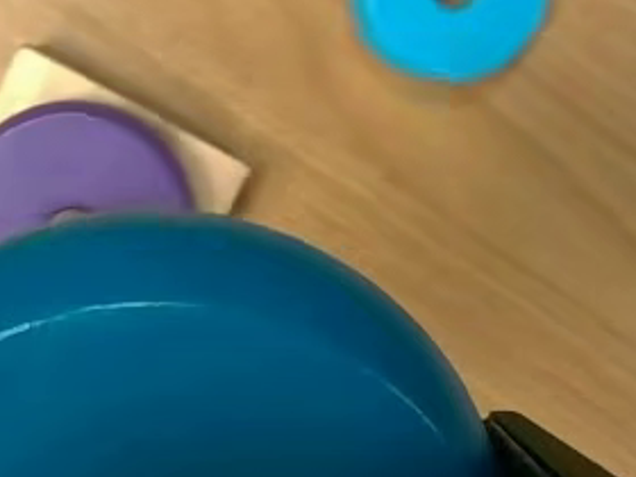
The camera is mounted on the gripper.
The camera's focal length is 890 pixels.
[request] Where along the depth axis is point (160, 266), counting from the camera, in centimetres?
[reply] Approx. 7.3cm
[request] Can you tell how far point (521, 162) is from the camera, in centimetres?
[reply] Approx. 32.1cm
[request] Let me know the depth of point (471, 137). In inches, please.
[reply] Approx. 12.5in
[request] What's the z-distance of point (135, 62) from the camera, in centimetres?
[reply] Approx. 29.0cm
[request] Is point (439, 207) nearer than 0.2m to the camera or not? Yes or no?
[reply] No
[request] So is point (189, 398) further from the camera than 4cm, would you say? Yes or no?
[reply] Yes
